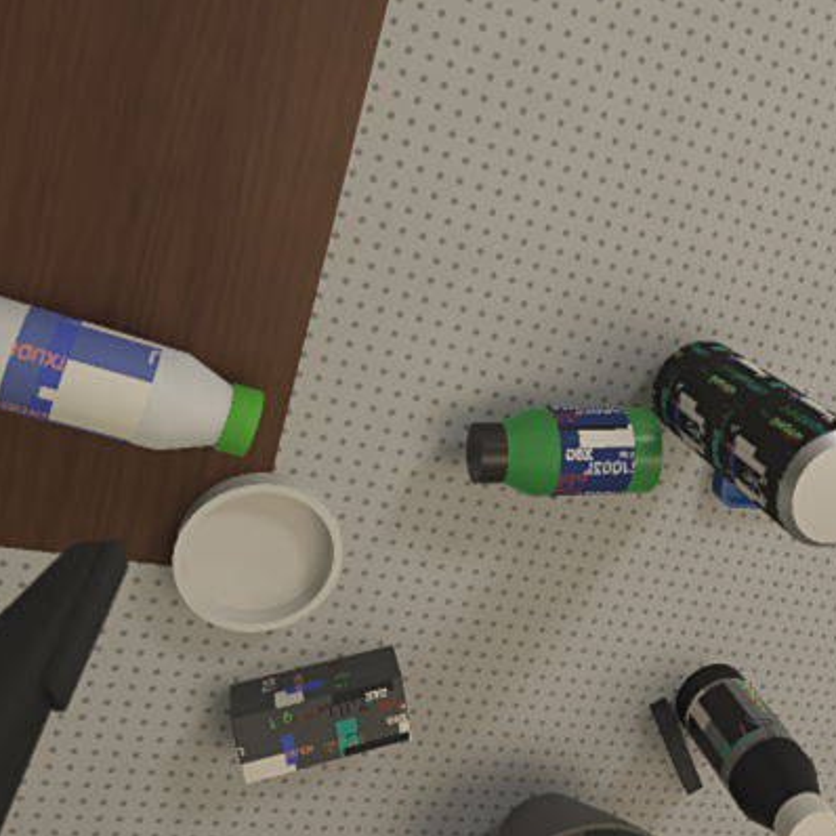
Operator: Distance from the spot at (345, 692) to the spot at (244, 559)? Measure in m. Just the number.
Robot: 0.083
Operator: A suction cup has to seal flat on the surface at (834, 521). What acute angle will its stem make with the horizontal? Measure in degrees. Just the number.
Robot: 90
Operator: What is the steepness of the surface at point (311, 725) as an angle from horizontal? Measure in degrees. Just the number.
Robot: 0
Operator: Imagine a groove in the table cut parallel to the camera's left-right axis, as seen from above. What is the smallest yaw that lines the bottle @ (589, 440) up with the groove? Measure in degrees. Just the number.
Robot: 4
